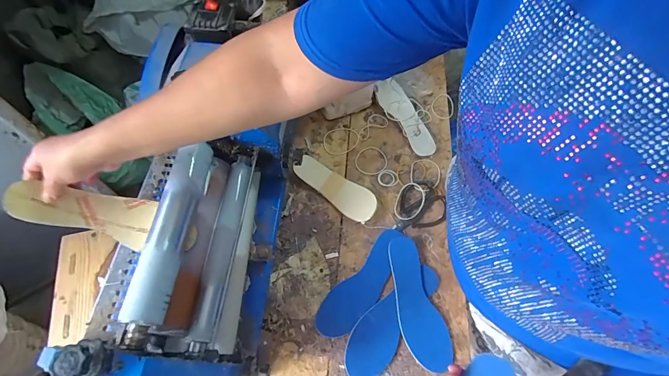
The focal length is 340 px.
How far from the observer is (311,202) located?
69.4 cm

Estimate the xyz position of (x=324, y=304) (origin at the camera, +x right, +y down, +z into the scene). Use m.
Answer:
(-0.018, 0.202, 0.589)

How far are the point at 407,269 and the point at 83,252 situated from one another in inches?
32.23

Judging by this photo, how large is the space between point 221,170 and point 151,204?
0.376ft

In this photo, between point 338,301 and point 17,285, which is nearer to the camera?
point 338,301

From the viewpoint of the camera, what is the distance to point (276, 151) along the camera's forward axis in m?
0.586

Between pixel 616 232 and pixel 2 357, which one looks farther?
pixel 2 357

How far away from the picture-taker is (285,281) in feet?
2.020

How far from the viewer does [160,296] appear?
419 millimetres

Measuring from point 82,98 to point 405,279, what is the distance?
1.427 meters

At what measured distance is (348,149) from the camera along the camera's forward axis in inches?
29.91

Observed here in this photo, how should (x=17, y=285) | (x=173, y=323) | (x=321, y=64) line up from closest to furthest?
(x=321, y=64), (x=173, y=323), (x=17, y=285)

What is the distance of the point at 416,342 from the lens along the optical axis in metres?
0.555

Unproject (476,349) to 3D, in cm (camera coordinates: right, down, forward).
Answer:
(27.1, 30.9, 65.4)

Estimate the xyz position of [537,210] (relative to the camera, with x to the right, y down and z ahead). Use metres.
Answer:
(0.136, 0.015, 0.228)

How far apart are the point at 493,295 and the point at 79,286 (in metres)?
0.938

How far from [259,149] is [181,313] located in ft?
0.900

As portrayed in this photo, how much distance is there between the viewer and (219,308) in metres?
0.481

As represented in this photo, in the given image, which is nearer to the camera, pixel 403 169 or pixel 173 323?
pixel 173 323

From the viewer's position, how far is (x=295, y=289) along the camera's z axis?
0.609 metres

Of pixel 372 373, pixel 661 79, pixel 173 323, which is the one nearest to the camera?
pixel 661 79

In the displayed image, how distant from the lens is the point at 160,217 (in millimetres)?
450

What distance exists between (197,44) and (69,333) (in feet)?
2.386
